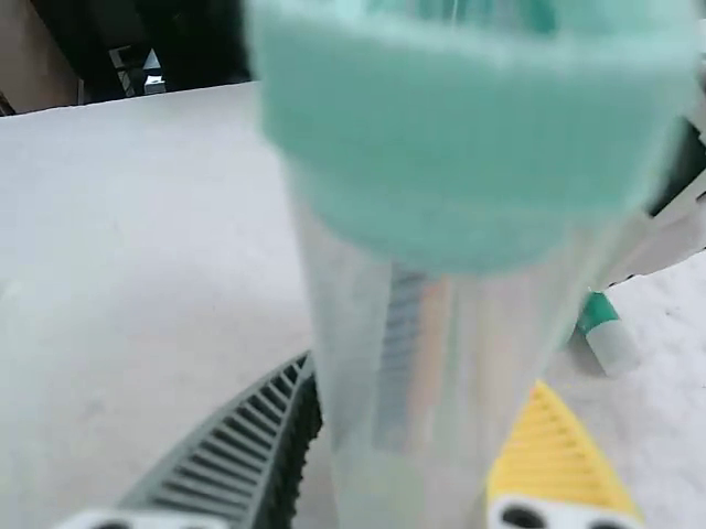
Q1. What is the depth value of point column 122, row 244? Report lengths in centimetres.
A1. About 31.6 cm.

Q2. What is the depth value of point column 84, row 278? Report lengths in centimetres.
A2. About 29.8 cm.

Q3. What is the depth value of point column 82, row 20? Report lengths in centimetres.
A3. About 130.6 cm.

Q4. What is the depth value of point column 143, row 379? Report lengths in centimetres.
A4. About 25.3 cm.

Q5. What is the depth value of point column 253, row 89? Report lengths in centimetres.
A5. About 43.5 cm.

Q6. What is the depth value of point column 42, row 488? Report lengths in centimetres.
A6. About 21.8 cm.

